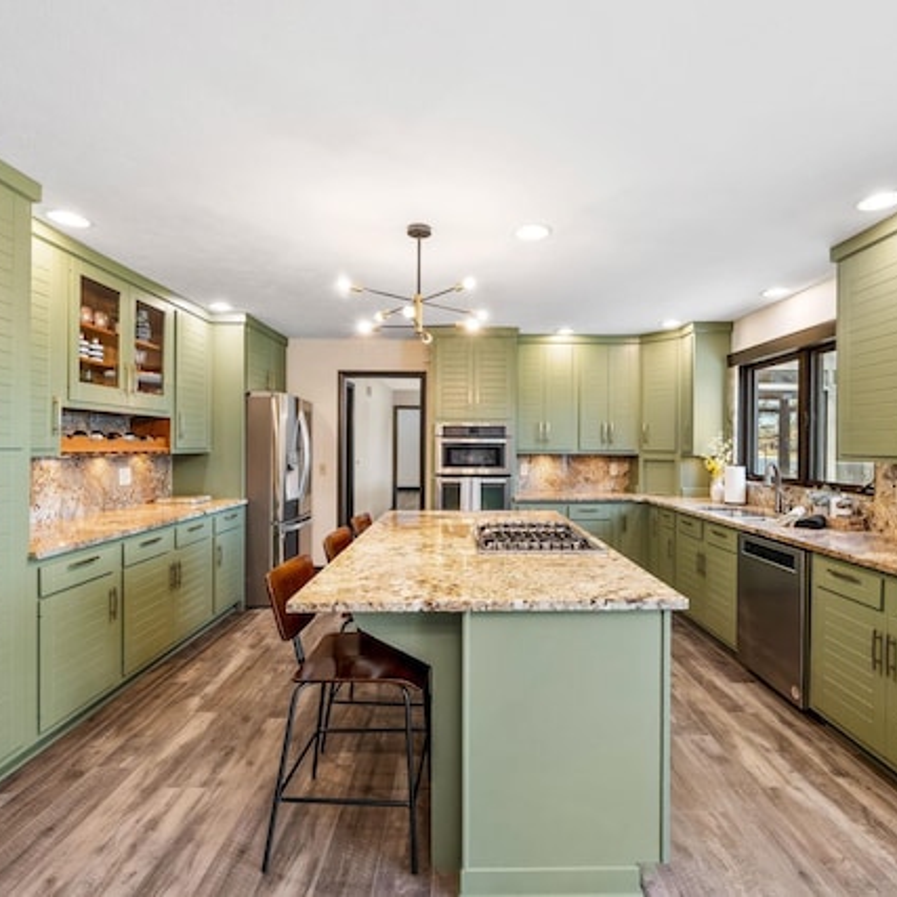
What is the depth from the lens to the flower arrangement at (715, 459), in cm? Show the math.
Edges: (732, 438), (710, 476)
Actual size across the line of sight ≈ 36.8 cm
Apparent size = √((732 - 710)² + (476 - 438)²) = 44 px
Focal length ≈ 600 px
Depth = focal length × actual size / apparent size = 600 × 36.8 / 44 = 501.8 cm
